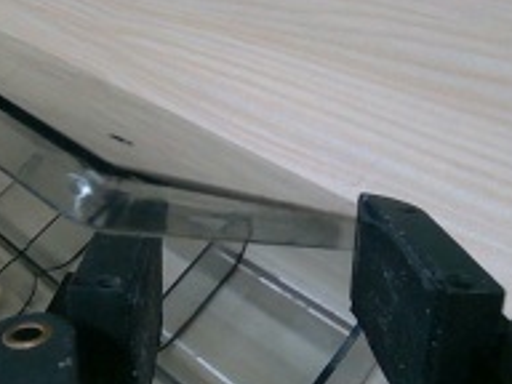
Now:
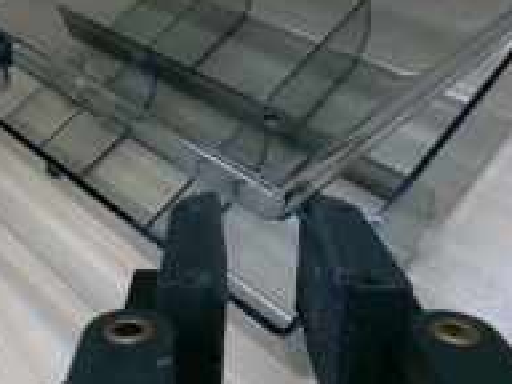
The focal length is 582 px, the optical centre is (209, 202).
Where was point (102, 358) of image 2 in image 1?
on the gripper
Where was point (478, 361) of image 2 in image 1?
on the gripper
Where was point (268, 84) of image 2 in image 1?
hidden
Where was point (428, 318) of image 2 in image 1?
on the gripper
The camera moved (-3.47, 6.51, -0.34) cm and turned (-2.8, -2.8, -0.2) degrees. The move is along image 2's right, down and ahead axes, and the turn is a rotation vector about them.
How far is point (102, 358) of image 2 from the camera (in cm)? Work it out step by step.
In image 1: it moves with the camera, so can't triangulate
Depth ≈ 6.4 cm
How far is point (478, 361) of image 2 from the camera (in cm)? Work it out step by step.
In image 1: it moves with the camera, so can't triangulate
Depth ≈ 6.4 cm
